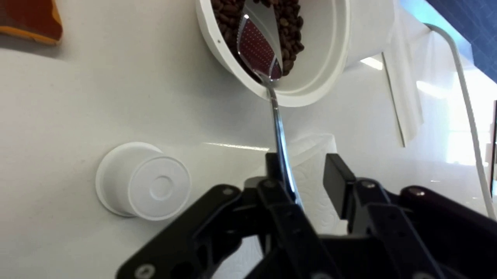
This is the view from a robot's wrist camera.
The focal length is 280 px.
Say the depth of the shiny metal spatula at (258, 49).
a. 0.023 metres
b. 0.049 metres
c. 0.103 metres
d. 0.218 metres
d
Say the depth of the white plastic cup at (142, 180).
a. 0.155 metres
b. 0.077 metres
a
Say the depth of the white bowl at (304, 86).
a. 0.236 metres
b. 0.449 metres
a
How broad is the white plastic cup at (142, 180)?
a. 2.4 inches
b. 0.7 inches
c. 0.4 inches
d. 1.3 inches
a
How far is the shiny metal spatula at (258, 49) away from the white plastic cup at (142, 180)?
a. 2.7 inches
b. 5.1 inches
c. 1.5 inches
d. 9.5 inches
b
